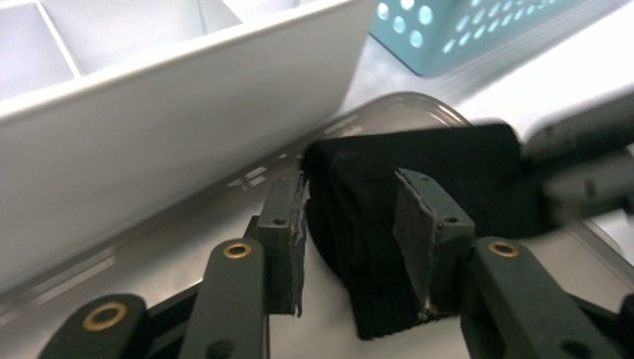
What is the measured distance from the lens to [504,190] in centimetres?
9.8

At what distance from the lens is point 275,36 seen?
9.9cm

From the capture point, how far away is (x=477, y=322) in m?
0.065

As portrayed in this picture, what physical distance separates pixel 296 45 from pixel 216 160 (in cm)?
5.7

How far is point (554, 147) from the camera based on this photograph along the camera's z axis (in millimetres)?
101

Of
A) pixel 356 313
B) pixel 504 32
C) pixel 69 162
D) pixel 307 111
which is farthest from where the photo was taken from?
pixel 504 32

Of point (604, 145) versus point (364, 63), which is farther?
point (364, 63)

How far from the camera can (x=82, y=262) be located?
12.3 centimetres

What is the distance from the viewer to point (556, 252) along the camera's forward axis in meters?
0.153

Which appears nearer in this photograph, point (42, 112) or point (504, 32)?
point (42, 112)

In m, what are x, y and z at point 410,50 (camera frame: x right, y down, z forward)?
(0.058, -0.080, 0.200)

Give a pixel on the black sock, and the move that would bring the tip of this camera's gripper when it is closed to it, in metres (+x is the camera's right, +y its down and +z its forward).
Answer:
[362,198], offset (0.003, -0.001, -0.015)

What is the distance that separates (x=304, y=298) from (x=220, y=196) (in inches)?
2.27

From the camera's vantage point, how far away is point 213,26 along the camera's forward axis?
155 millimetres

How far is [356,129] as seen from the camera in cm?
17.5

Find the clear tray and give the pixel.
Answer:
(425, 109)

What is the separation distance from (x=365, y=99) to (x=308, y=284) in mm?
112

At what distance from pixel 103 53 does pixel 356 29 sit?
113mm

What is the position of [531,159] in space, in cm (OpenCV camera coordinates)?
(7.1, -0.6, 10.5)
